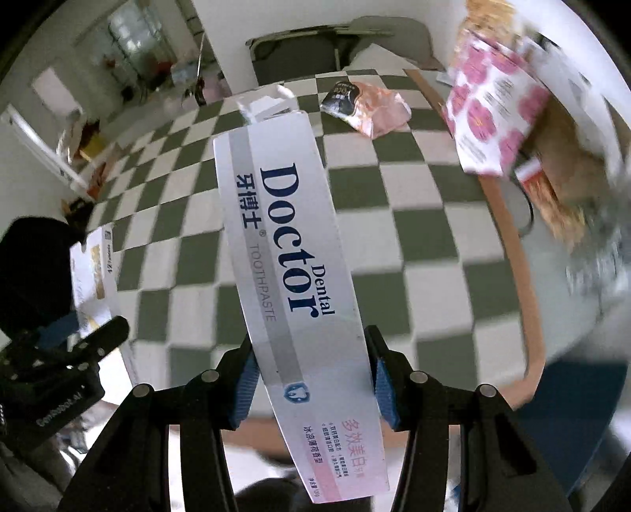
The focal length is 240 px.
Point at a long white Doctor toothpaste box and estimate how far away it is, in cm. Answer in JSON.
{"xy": [294, 285], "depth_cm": 9.3}
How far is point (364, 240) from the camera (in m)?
0.28
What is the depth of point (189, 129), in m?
0.44
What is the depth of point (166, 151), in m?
0.43
